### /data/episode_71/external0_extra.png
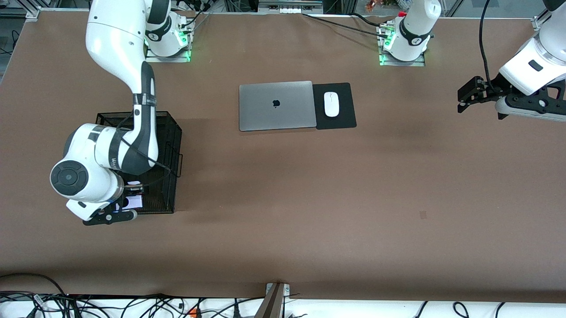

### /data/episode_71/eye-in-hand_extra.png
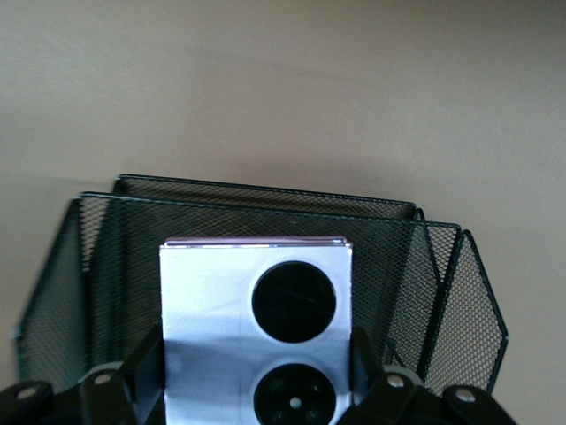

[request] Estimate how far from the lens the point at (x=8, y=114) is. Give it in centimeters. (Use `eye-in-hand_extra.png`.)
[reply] 23.1 centimeters
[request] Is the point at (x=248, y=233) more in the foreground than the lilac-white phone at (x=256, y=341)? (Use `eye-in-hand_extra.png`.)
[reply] nope
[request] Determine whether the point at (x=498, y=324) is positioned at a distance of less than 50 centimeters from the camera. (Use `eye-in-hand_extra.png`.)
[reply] yep
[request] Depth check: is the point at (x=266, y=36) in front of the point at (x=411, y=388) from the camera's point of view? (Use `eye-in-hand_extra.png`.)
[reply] nope
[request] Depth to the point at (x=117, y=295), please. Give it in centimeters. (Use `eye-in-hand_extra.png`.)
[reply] 26.9 centimeters
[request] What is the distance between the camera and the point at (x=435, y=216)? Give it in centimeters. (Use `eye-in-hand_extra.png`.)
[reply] 30.6 centimeters
